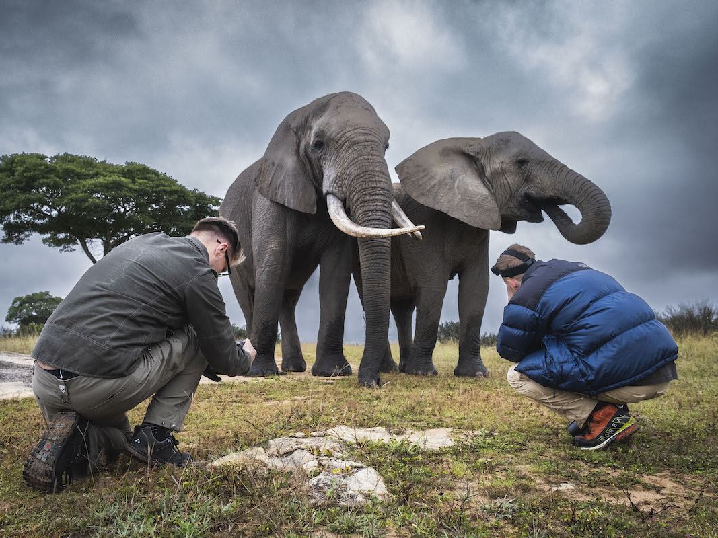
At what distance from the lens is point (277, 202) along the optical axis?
27.9 feet

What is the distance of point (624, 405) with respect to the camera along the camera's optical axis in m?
4.25

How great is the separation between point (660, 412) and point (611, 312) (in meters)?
2.19

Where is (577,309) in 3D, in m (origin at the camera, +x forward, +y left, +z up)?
(3.87, -1.41, -0.26)

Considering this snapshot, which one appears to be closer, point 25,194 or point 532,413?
point 532,413

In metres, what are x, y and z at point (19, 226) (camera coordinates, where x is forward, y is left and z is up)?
(24.49, 14.11, 1.78)

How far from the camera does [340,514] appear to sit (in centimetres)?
252

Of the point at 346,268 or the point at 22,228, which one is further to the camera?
the point at 22,228

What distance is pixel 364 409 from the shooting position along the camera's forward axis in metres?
5.12

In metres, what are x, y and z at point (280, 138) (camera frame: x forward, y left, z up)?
(8.55, 1.12, 1.87)

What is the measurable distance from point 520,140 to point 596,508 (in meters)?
7.00

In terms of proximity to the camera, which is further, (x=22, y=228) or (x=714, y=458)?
(x=22, y=228)

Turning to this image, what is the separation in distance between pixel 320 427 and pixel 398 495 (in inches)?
60.0

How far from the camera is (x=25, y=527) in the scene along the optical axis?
2.52 m

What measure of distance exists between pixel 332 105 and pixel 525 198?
10.5ft

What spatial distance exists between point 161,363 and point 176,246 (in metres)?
0.68

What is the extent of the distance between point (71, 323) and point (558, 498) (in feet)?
8.60

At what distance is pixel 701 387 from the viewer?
7431mm

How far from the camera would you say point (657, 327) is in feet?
12.7

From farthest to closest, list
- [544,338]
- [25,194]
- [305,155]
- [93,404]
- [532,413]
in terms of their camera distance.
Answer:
1. [25,194]
2. [305,155]
3. [532,413]
4. [544,338]
5. [93,404]

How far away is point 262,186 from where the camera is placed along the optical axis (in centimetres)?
859

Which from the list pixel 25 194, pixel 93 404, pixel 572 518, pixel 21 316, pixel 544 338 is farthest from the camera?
pixel 21 316

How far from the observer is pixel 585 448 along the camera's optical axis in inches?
155
